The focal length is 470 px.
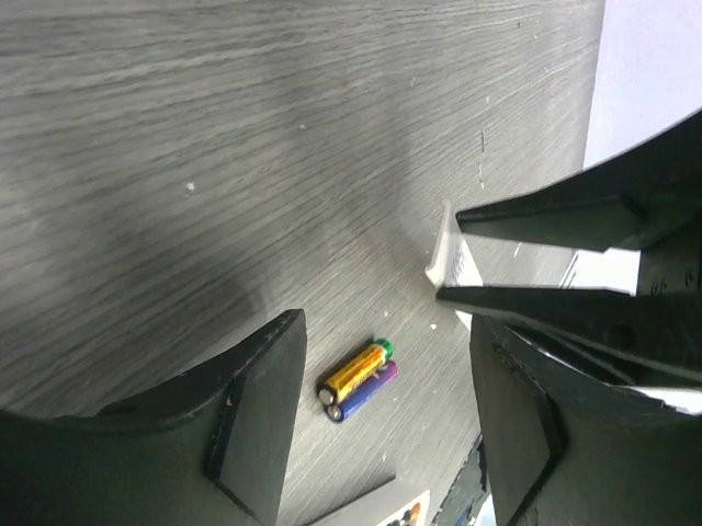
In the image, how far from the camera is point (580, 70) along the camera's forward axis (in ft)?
1.553

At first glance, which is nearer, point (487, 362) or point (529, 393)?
point (529, 393)

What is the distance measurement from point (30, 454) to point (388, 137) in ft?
0.559

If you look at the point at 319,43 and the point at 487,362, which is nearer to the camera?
the point at 487,362

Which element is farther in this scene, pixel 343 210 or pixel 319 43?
pixel 343 210

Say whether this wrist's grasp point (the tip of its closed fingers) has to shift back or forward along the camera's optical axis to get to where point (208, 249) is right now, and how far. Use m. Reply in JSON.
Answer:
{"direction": "back", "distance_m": 0.018}

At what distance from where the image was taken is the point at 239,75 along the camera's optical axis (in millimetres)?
127

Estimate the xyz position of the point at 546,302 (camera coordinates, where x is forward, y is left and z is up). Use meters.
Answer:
(0.150, -0.064, -0.013)

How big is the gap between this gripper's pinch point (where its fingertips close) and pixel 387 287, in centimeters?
6.9

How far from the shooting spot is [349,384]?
0.188 metres

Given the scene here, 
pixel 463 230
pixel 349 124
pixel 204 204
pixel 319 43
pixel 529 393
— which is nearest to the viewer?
pixel 529 393

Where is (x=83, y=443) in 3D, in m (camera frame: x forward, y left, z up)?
(0.047, 0.025, -0.017)

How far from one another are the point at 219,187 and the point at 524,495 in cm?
10.2

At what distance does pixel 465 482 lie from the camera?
15.79 inches

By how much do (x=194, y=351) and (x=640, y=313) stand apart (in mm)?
123

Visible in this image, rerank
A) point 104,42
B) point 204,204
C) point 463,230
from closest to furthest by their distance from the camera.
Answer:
point 104,42 → point 204,204 → point 463,230

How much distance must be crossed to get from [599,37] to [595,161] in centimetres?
15.4

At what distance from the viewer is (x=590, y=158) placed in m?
0.605

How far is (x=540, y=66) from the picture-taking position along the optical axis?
0.351 m

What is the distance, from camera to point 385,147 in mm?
193

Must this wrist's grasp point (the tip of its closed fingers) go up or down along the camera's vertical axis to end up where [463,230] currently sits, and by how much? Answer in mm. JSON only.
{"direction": "up", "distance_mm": 32}

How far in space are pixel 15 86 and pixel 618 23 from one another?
0.627m

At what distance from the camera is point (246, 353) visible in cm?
10.6

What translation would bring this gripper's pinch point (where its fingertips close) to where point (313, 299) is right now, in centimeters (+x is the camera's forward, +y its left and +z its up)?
(2.5, 2.4, 0.5)

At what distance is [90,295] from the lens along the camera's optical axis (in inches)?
4.23

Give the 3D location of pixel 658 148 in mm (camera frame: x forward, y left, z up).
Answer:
(132, -91, 34)
